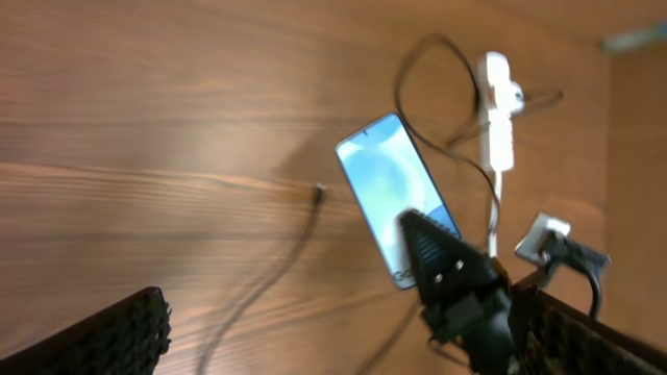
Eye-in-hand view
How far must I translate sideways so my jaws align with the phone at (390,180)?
right 5.4 centimetres
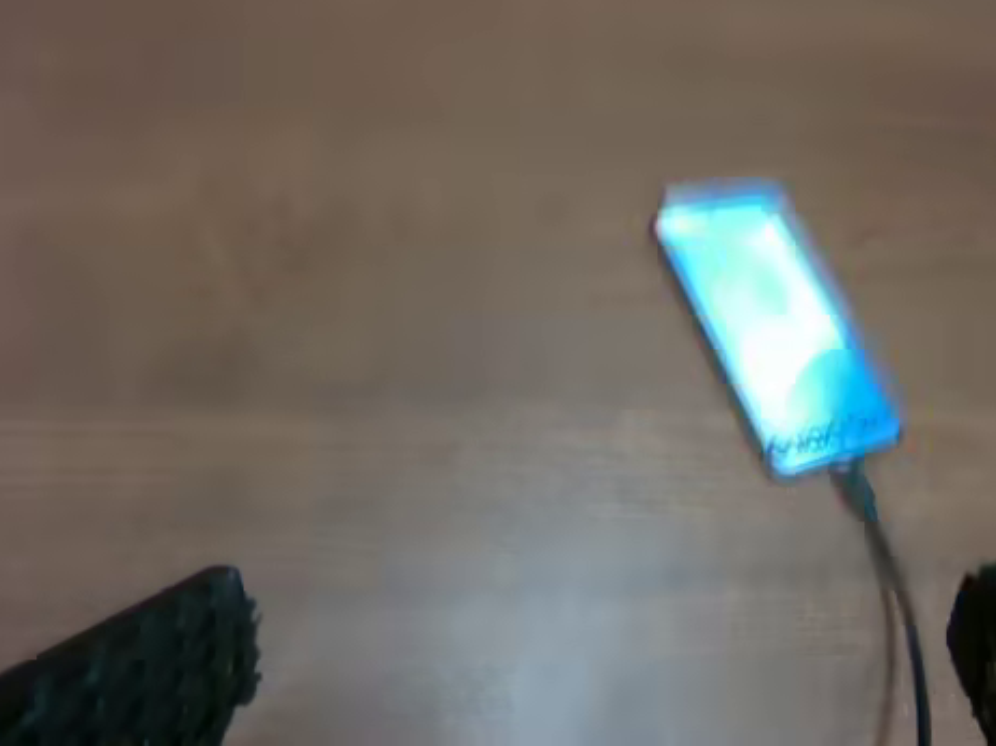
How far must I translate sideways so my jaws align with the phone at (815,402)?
right 10.9 centimetres
